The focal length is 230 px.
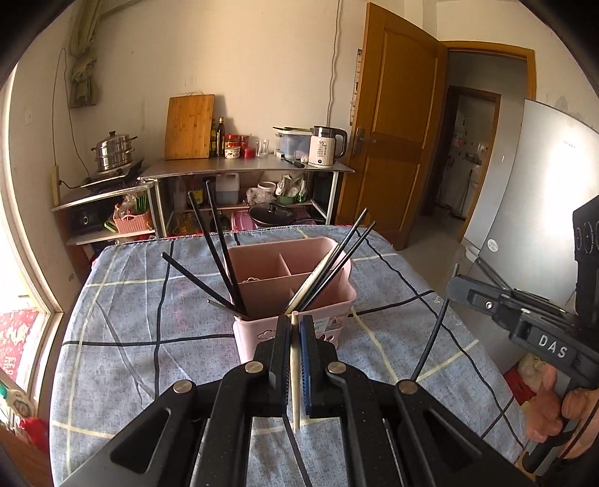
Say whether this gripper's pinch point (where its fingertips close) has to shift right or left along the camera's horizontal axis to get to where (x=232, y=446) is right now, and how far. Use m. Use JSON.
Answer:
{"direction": "left", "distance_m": 0.017}

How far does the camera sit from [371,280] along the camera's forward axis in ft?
1.525

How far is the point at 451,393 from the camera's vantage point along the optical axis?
10.10 inches

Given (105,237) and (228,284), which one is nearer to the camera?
(228,284)

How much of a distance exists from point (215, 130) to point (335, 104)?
2.891 feet

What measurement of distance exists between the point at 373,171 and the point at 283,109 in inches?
29.77

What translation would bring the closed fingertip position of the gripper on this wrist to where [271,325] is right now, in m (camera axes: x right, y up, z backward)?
(-0.027, -0.033, -0.111)

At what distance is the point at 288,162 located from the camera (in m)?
1.279

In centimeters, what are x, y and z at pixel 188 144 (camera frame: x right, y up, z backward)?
(-69.4, 75.8, -121.8)

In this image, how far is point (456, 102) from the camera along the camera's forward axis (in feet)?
6.568

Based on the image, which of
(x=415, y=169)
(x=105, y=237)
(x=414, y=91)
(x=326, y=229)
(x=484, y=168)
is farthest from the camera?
(x=484, y=168)

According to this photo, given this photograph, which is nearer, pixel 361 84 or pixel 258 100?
pixel 361 84

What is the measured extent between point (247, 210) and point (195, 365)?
1.306 meters

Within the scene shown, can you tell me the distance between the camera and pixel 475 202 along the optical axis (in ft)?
6.847

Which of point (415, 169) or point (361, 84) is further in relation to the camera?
point (415, 169)

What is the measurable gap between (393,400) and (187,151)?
1585 millimetres

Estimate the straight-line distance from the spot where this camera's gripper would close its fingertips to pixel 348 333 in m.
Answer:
0.253

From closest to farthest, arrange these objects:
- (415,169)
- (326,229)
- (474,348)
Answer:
(474,348) < (326,229) < (415,169)

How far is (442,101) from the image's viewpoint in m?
1.189

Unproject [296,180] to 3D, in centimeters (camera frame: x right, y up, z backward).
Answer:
(-0.1, 57.1, -153.1)

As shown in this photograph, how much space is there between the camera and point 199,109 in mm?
1123

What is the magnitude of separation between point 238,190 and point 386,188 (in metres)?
1.061

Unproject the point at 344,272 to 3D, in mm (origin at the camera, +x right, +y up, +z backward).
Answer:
(63, -13, -295)

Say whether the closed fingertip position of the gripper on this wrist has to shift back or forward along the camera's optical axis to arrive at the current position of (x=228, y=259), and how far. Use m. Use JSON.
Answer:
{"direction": "forward", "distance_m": 0.093}

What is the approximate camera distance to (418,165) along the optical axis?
1.503 meters

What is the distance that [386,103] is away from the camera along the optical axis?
1.143 meters

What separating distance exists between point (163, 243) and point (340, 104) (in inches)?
62.83
